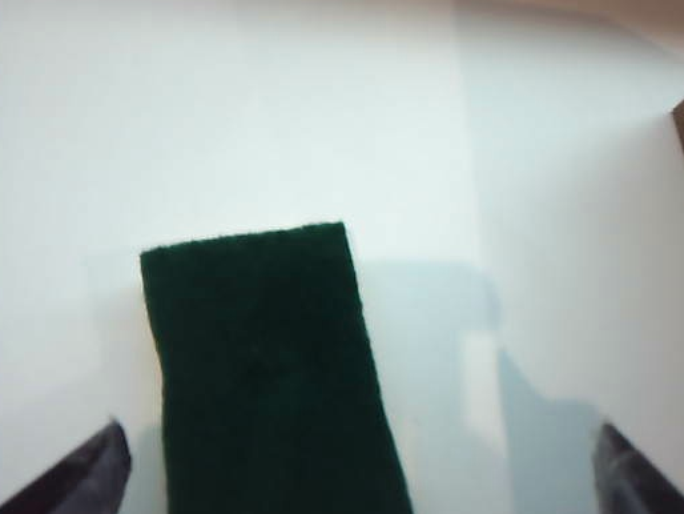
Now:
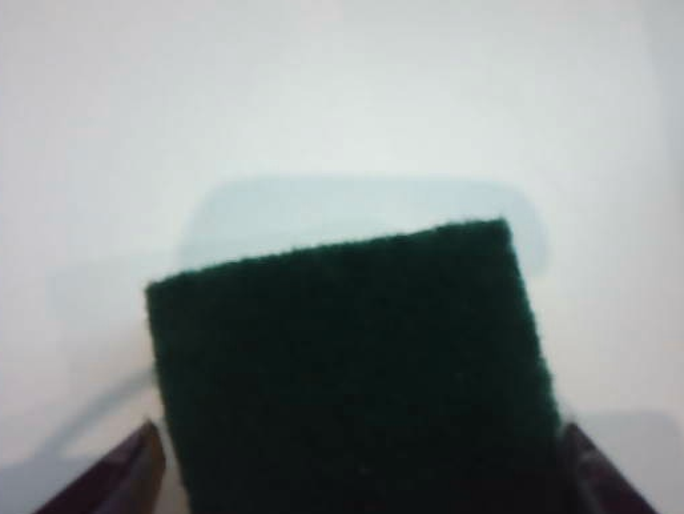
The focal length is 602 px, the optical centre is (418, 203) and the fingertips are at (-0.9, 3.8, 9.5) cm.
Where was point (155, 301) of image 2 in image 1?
[145, 261]
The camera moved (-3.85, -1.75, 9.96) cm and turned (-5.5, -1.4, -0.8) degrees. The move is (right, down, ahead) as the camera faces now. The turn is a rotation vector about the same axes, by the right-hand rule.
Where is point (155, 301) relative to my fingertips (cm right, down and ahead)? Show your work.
Match in image 1: (145, 261)
Lens distortion: small
Corrected for the turn = (145, 261) rotated by (5.5, 1.4, 0.8) degrees = (163, 199)
Shift in y = 199 - 301 = -102 px
Pixels from centre = 199 - 203 = -4 px
Depth = (focal length * move down - pixels from centre * move ahead) / shift = (602 * (-1.75) - (-4) * 9.96) / (-102) = (-1053.5 - (-39.84)) / (-102) = -1013.66 / (-102) = 9.9 cm
Right of the camera = (x - centre x) * depth / focal length = (155 - 418) * 9.9 / 602 = -4.3 cm
Down from the camera = (y - centre y) * depth / focal length = (301 - 203) * 9.9 / 602 = 1.6 cm
Offset = (right, down, depth) - fingertips = (-4.3, 1.6, 9.9) - (-0.9, 3.8, 9.5) = (-3.4, -2.2, 0.4) cm
Would closing now pinch that exact spot? maybe
